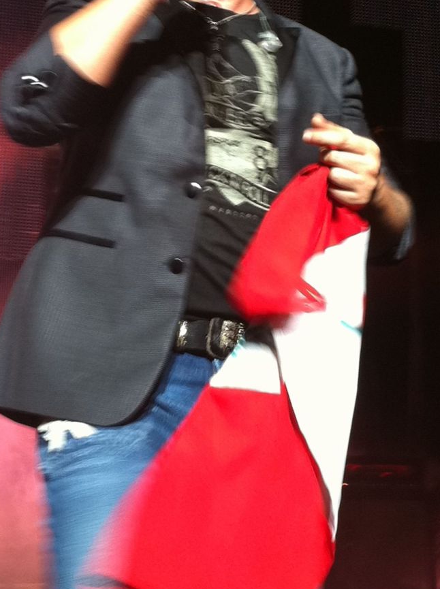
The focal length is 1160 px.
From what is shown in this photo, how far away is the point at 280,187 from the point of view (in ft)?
4.90

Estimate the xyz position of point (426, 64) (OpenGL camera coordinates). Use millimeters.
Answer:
(1238, 1374, -6813)

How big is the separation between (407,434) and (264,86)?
6.05 m

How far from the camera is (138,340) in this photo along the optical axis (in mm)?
1298

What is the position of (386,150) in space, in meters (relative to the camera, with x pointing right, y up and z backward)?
(1.03, 0.89, -7.10)

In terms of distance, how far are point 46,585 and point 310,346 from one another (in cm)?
38

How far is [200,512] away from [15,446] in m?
6.73

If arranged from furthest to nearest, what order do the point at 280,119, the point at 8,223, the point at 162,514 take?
the point at 8,223 > the point at 280,119 > the point at 162,514

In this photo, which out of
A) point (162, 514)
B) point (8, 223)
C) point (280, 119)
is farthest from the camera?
point (8, 223)

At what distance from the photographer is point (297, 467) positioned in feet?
4.20

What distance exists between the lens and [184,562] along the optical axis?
121 cm

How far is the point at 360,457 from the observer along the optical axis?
723cm

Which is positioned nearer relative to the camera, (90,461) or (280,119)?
(90,461)

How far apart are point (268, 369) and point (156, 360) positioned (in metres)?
0.12

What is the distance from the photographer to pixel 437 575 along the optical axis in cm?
707

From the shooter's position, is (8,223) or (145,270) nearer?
(145,270)

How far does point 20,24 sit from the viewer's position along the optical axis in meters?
6.86

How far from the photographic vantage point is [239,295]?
4.28 ft

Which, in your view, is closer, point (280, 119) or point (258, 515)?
point (258, 515)

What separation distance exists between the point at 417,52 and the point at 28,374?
590 centimetres

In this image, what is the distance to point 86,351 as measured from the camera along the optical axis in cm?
129

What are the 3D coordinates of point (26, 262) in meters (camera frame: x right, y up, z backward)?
(-0.23, 0.04, -1.37)

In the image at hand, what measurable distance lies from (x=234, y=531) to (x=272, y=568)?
0.06 meters
